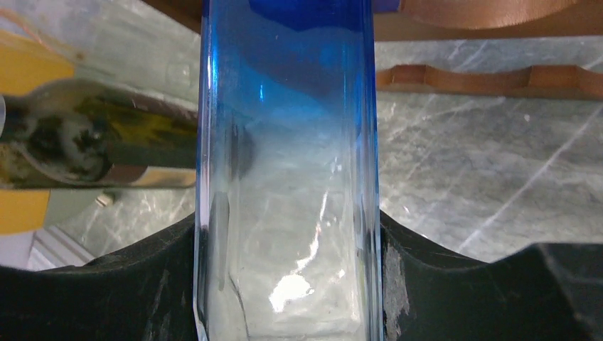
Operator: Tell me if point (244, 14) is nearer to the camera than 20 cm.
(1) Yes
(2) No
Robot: 1
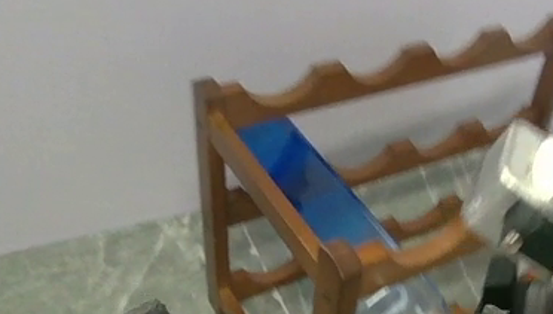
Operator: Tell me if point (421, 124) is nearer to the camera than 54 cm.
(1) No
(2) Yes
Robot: 1
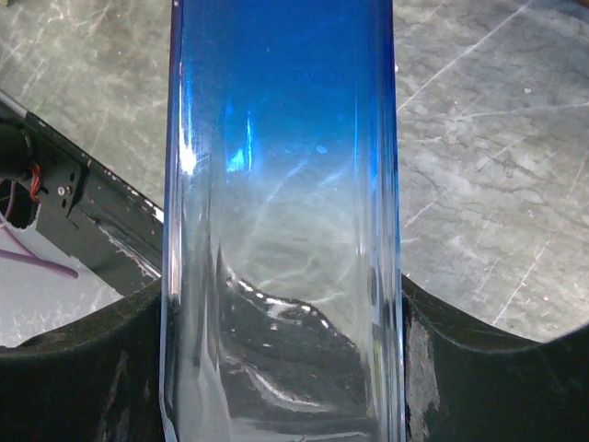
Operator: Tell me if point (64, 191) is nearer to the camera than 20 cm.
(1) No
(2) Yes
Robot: 1
